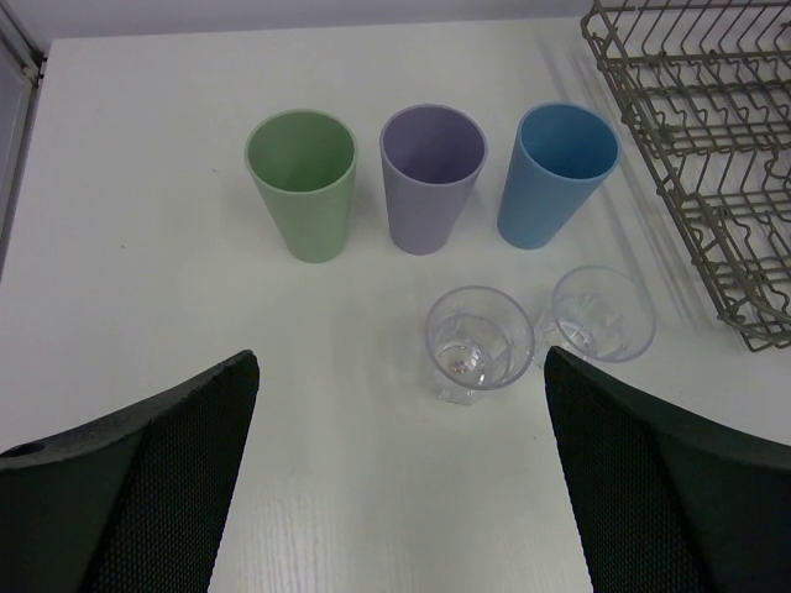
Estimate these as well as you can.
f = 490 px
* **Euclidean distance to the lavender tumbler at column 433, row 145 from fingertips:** 13.0 in
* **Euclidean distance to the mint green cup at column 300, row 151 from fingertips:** 12.8 in
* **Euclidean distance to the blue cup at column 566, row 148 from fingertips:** 14.6 in
